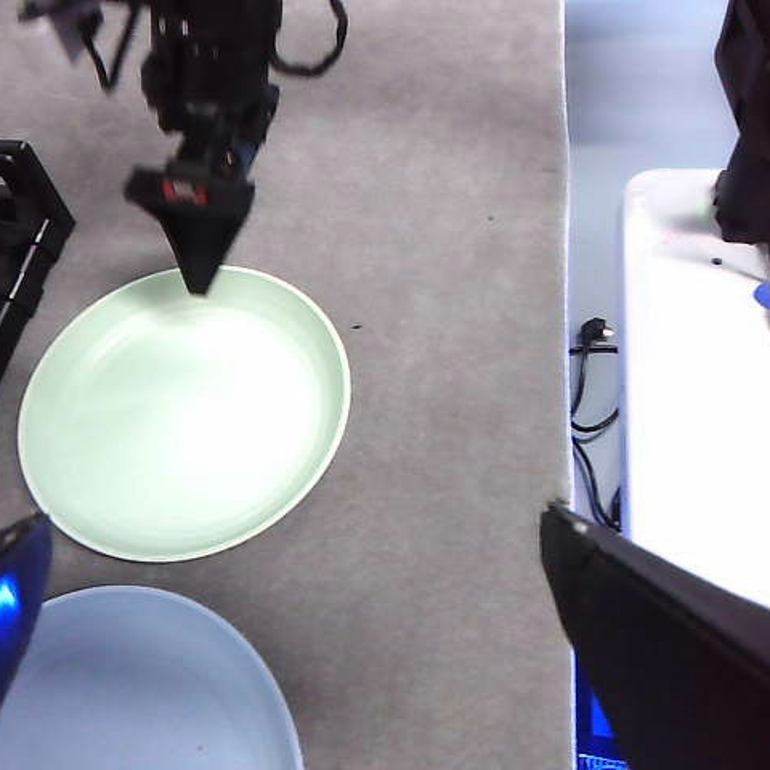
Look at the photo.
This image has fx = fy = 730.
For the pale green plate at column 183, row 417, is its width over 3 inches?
yes

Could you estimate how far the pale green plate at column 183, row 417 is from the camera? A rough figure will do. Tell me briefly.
It's roughly 18 inches from the lens.

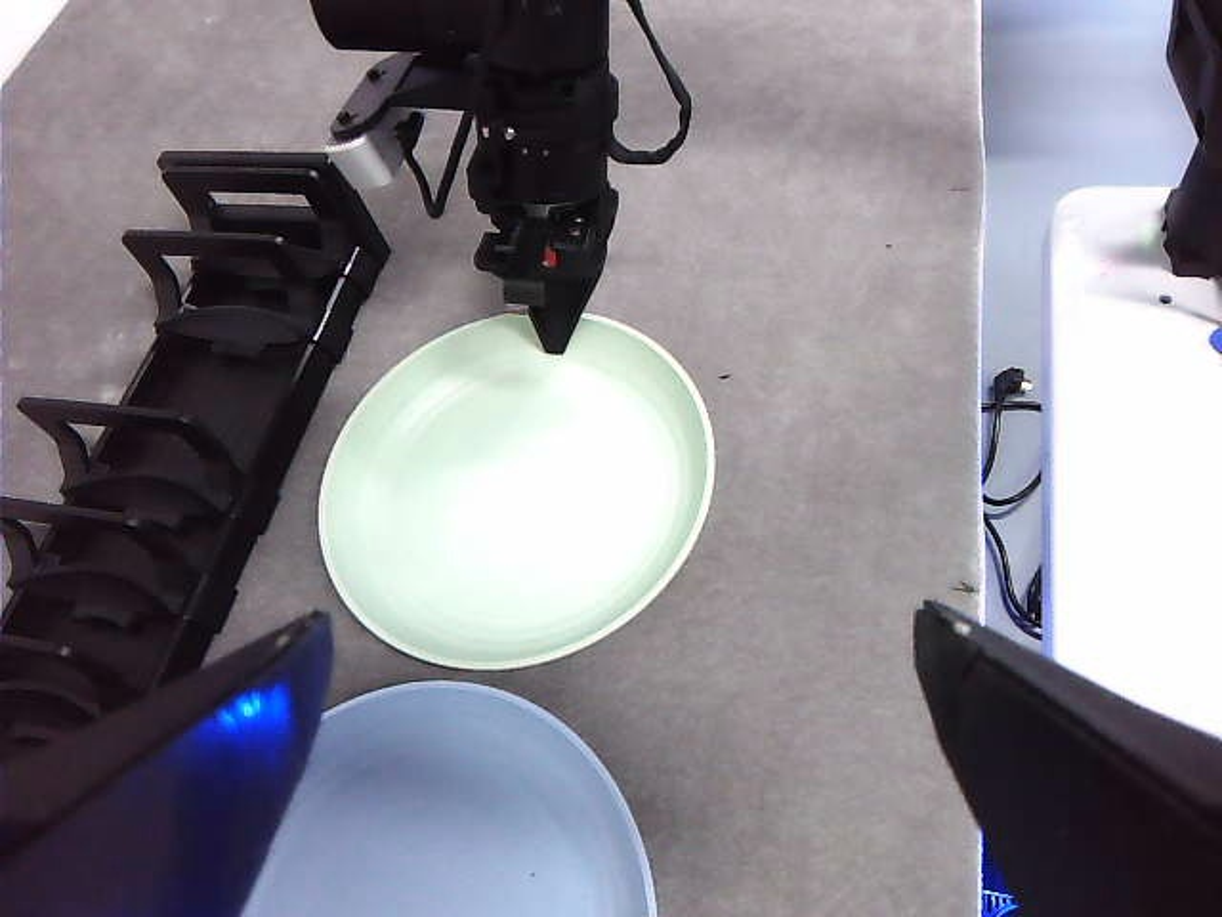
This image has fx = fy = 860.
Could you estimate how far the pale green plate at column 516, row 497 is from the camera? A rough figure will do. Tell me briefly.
It's roughly 18 inches from the lens.

